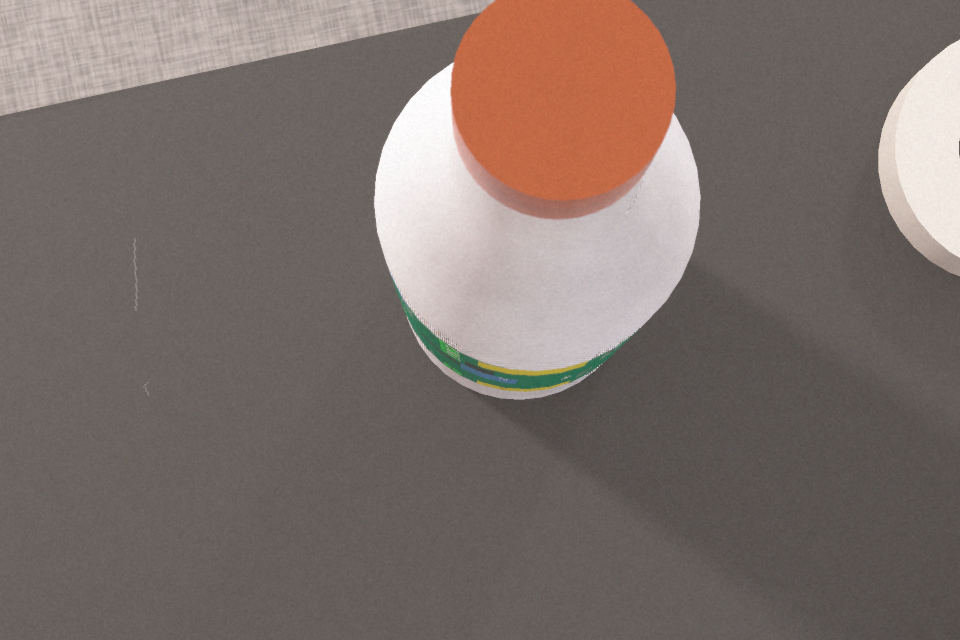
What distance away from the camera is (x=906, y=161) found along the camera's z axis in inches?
17.89

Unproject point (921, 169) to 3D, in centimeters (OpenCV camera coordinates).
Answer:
(11.1, -3.8, 45.4)

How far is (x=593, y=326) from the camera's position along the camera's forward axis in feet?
1.049

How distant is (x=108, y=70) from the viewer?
1.170m

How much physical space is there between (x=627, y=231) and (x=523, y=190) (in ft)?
0.199

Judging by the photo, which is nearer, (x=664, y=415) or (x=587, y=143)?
(x=587, y=143)

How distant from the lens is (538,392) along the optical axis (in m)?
0.440

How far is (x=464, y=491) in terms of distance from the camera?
0.465 meters

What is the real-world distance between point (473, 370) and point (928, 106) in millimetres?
148

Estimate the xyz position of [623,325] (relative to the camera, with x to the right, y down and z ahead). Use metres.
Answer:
(0.026, 0.001, 0.325)

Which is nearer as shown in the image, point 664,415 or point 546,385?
point 546,385

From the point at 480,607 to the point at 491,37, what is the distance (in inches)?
9.76

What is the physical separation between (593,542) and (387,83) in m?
0.131

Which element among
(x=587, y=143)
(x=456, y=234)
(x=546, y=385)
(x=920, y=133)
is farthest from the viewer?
(x=920, y=133)

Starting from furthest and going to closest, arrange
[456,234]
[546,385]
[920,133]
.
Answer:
[920,133] > [546,385] > [456,234]

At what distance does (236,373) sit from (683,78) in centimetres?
14.0

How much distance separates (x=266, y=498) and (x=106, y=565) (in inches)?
1.74

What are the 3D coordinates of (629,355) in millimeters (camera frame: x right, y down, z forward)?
(39, 9, 469)

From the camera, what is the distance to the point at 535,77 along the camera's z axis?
24.0 cm

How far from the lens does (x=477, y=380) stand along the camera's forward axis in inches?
16.41

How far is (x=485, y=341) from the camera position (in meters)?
0.325

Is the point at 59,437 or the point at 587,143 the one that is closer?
the point at 587,143

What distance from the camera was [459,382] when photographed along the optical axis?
0.463 metres
